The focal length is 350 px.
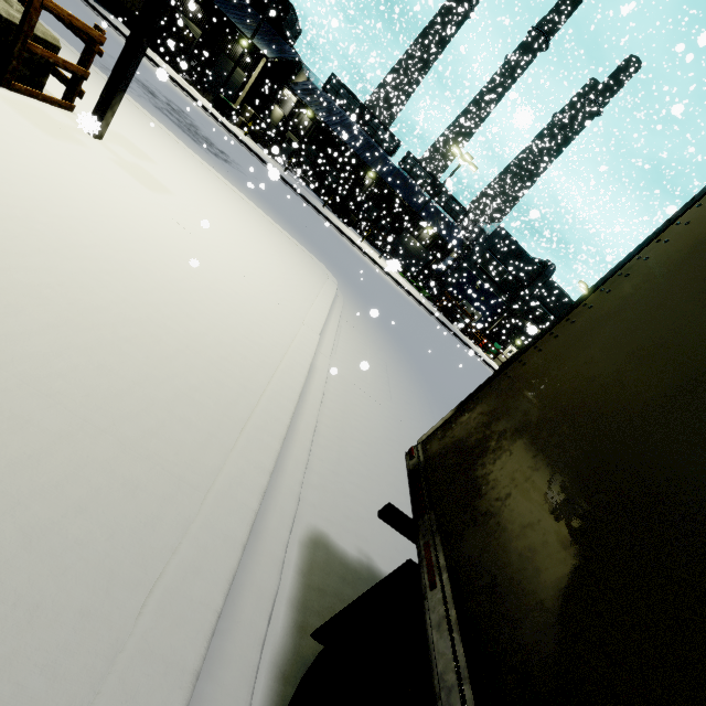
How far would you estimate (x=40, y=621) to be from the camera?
1.36 meters

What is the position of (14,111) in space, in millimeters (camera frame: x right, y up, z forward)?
(-4082, 2910, 4262)

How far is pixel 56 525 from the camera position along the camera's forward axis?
63.4 inches

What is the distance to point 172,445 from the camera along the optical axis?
234 centimetres

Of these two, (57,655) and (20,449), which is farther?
(20,449)

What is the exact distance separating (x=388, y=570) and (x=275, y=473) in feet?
4.63

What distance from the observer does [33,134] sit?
13.7 ft

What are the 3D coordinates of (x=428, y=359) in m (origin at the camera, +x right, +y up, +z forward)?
(2.73, -0.22, 12.76)

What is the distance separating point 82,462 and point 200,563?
82 centimetres

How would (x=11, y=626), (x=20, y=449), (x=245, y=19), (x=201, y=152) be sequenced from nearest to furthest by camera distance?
(x=11, y=626)
(x=20, y=449)
(x=201, y=152)
(x=245, y=19)

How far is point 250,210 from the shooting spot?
9.30m

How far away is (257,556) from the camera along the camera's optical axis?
2.38m

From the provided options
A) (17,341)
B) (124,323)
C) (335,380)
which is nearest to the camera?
(17,341)

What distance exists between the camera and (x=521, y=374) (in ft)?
7.03

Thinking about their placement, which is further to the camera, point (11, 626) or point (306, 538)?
point (306, 538)

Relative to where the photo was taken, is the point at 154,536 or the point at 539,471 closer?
the point at 539,471

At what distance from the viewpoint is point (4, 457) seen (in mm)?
1654

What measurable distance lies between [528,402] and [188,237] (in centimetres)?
497

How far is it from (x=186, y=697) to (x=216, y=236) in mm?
5857

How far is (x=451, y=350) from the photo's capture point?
773 inches

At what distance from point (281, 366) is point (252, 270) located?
2.49 meters

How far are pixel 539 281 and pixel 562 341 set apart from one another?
39.8 metres

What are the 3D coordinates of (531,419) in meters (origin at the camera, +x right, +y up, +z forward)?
(0.92, -0.34, 1.82)
